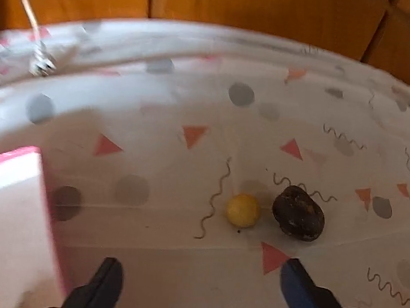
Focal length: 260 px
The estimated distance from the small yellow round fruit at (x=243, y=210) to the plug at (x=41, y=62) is 28 cm.
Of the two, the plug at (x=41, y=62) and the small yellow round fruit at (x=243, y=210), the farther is the plug.
